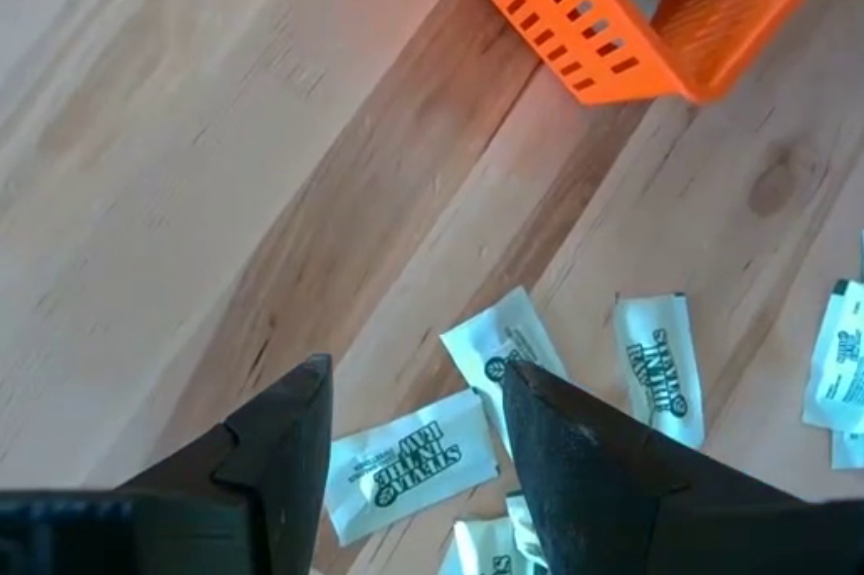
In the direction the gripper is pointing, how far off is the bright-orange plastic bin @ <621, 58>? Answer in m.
Roughly 0.077 metres ahead of the tips.
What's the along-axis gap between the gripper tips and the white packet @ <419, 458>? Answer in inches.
I'd say 2.4 inches.
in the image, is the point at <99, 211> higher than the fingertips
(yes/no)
Yes.
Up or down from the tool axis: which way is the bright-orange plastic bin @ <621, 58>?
Move up.
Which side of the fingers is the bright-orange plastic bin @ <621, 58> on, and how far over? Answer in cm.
Should be 6.1 centimetres to the right.
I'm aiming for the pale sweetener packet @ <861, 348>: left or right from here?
It's right for the pale sweetener packet @ <861, 348>.
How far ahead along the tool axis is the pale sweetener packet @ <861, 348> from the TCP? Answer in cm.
Roughly 10.9 centimetres ahead of the tips.
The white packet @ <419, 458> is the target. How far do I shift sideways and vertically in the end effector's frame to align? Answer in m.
In gripper coordinates, pointing the fingers straight at the white packet @ <419, 458> calls for a shift of 0.004 metres to the right and 0.062 metres down.
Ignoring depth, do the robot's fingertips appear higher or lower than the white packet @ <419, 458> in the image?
The robot's fingertips are higher in the image.
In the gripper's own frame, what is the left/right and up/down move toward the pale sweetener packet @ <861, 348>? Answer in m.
Move the gripper 0.193 metres to the right and 0.044 metres down.
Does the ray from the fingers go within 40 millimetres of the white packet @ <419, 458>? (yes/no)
no
